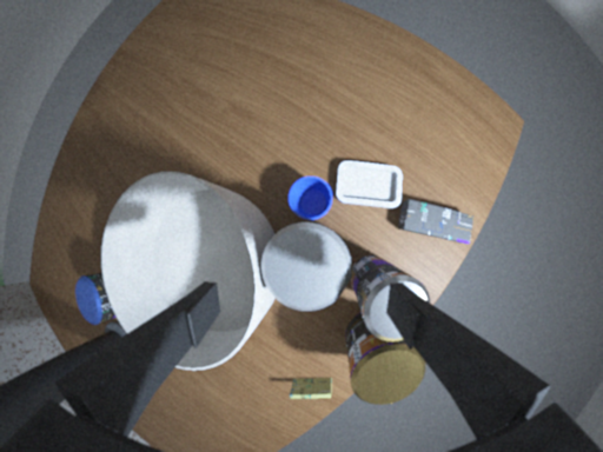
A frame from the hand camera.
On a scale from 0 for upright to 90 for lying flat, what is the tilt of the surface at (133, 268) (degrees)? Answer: approx. 1°
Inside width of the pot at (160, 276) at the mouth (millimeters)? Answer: approx. 206 mm
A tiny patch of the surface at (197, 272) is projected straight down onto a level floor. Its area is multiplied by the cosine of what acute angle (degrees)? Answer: approx. 0°
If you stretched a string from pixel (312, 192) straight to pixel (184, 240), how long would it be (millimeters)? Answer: approx. 194 mm
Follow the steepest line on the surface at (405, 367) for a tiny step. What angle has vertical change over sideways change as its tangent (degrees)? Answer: approx. 0°
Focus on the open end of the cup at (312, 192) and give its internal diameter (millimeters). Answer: approx. 42 mm
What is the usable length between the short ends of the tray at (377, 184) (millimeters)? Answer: approx. 68 mm
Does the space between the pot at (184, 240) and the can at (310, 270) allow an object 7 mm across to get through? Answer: no
